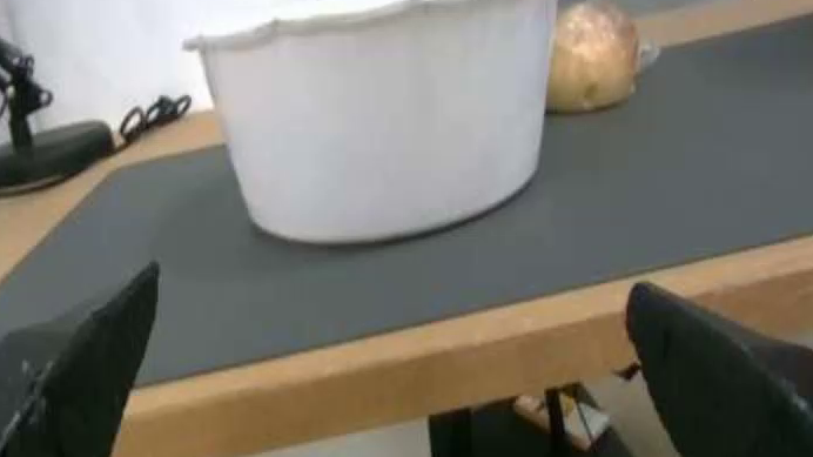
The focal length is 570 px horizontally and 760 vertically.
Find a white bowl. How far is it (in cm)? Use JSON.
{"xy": [380, 108], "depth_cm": 27.8}
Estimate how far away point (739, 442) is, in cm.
9.0
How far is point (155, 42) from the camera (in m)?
0.814
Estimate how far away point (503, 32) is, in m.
0.284
